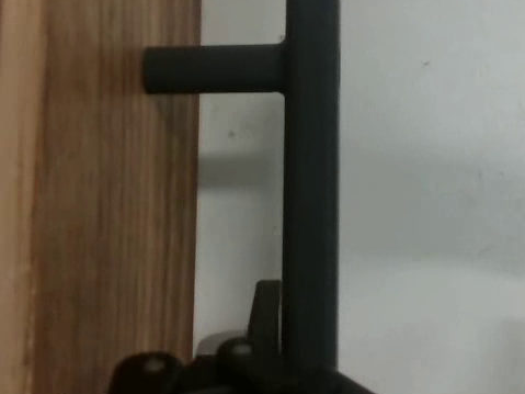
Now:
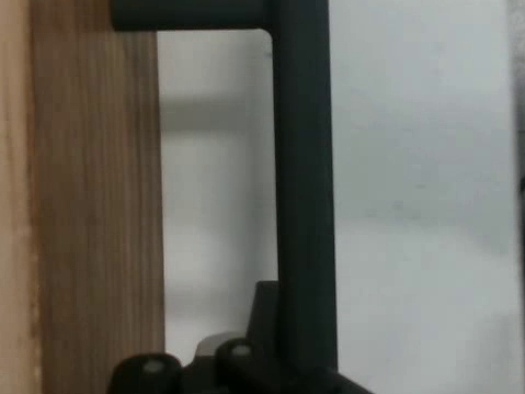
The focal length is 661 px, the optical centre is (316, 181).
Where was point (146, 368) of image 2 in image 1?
on the gripper
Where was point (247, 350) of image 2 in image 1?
on the gripper
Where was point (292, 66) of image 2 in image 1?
moved
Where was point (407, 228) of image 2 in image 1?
out of view
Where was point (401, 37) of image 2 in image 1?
out of view
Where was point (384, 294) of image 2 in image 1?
out of view
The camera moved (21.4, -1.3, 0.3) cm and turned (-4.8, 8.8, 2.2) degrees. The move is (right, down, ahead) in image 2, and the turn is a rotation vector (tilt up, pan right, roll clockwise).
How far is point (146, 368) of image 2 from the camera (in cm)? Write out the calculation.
Match in image 1: it moves with the camera, so can't triangulate
Estimated depth ≈ 11.9 cm
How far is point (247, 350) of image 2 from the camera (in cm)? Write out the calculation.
Match in image 1: it moves with the camera, so can't triangulate
Estimated depth ≈ 12.8 cm
